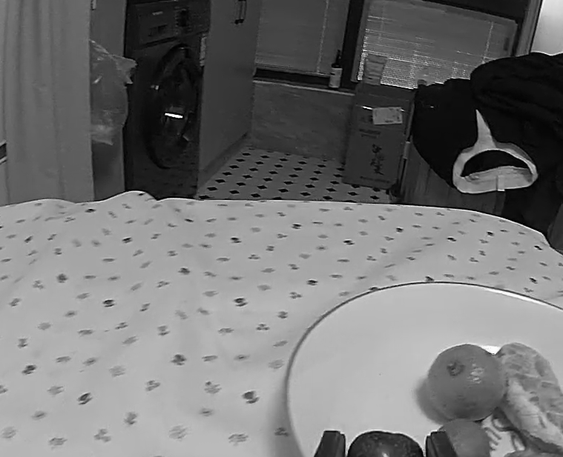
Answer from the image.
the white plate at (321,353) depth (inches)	10.1
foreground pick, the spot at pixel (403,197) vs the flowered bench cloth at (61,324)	flowered bench cloth at (61,324)
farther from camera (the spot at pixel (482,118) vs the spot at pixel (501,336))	spot at pixel (482,118)
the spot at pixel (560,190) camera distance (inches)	41.8
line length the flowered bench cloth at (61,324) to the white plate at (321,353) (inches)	6.5
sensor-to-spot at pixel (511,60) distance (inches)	45.1
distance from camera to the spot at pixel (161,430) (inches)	9.7
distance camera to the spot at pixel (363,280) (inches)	15.0
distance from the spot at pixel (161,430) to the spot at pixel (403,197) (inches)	43.4
